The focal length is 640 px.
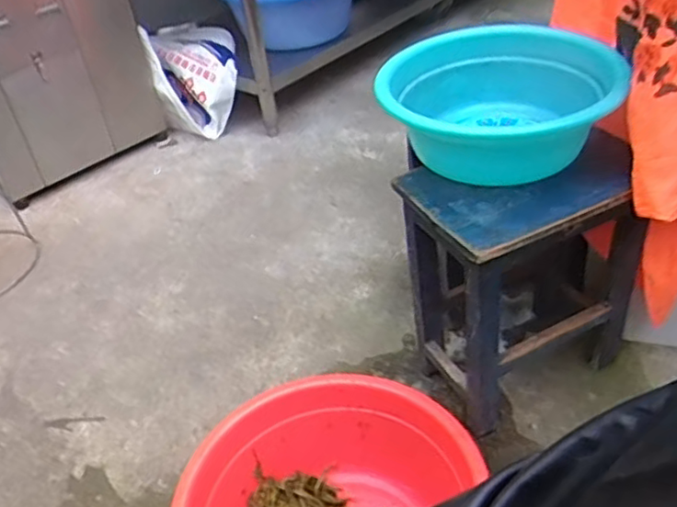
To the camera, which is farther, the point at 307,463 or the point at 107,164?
the point at 107,164

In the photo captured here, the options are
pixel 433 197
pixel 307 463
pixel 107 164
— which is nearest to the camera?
pixel 433 197

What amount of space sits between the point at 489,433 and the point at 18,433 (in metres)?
0.838

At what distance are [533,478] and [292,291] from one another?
1.088 metres

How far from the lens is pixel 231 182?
1.796 m

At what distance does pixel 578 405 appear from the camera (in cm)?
108.7

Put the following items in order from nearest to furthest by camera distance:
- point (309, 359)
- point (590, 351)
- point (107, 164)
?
point (590, 351) → point (309, 359) → point (107, 164)

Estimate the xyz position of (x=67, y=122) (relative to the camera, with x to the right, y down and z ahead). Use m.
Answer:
(-0.768, -0.372, 1.801)

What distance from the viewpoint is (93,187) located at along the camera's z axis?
1.839 m

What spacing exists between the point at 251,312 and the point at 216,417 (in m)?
0.267

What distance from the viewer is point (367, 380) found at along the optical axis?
0.958m

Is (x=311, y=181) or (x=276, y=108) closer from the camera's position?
(x=311, y=181)

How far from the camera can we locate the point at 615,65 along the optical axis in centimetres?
99.2

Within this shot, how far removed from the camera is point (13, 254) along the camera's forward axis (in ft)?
5.145

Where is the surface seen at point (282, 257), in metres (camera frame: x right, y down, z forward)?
(-0.130, 0.010, 1.480)

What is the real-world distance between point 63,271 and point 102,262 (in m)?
0.092

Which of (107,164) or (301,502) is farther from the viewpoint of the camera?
(107,164)

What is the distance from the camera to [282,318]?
4.354ft

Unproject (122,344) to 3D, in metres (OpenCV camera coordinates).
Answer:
(-0.443, 0.188, 1.305)

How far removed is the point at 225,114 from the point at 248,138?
0.104 metres

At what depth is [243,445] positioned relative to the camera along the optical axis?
934mm

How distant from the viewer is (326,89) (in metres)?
2.210

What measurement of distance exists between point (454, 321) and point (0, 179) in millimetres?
1279
